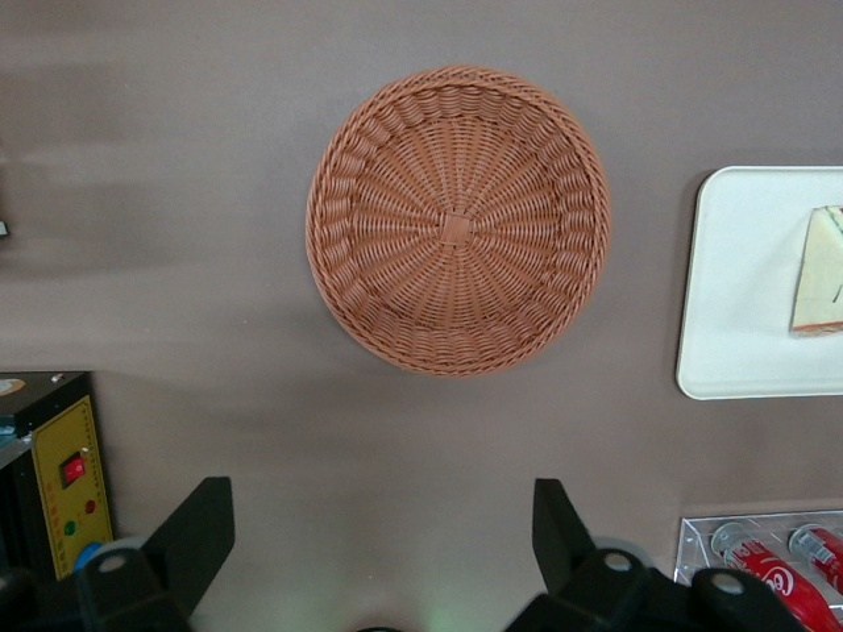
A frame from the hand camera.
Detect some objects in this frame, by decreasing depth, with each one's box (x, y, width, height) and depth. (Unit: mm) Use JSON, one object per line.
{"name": "red soda can", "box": [711, 523, 132, 109], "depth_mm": 622}
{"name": "white rectangular tray", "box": [677, 166, 166, 233], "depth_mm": 564}
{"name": "round wicker basket", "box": [307, 66, 303, 311], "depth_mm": 531}
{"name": "black and yellow machine", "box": [0, 371, 113, 210], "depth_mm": 485}

